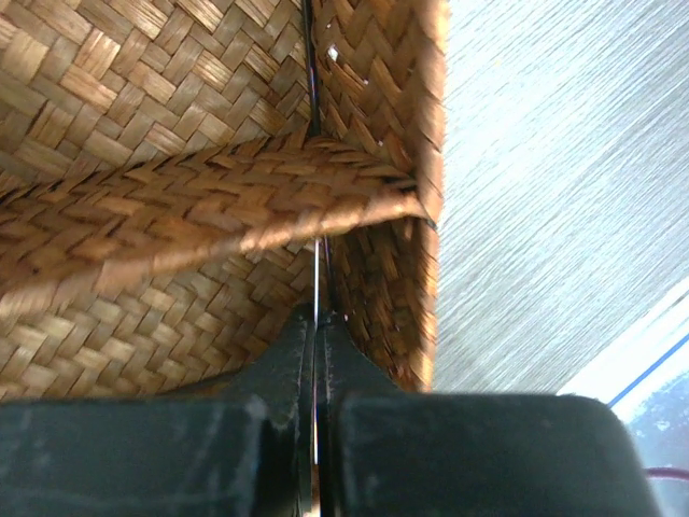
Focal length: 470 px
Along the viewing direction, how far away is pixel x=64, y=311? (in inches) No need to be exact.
6

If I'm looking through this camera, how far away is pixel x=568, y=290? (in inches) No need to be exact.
11

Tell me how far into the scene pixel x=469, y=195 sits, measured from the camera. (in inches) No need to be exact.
9

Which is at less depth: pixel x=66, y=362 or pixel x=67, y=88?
pixel x=67, y=88

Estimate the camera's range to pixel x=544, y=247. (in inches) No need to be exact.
10

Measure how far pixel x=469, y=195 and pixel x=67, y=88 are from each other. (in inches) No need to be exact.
7

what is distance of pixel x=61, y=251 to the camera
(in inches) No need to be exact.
4

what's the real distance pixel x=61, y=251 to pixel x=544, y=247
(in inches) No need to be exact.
9

